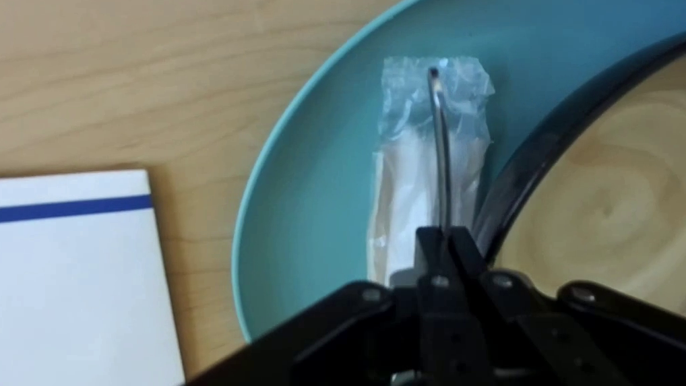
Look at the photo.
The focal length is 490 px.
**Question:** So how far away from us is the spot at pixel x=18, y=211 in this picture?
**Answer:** 18.6 cm

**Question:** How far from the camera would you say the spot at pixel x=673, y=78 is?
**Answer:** 20.2 cm

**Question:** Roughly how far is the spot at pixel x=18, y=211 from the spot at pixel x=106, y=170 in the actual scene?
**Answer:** 3.4 cm

